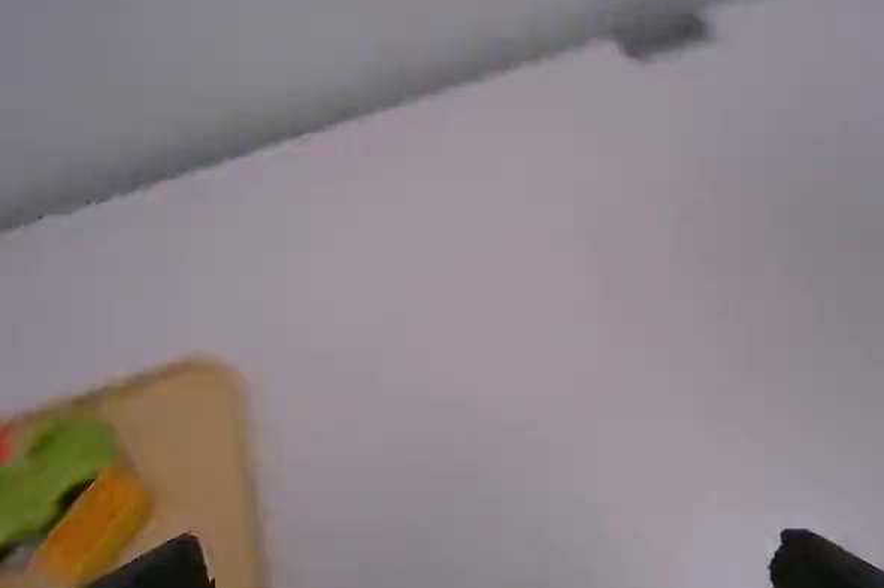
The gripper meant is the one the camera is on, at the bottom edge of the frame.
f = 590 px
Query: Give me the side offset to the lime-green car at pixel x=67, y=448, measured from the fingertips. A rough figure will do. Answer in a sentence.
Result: To line the gripper up with the lime-green car at pixel x=67, y=448, it needs to move 27 cm left.
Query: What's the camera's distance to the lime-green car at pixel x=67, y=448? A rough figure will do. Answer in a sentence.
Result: The scene depth at the lime-green car at pixel x=67, y=448 is 36 cm.
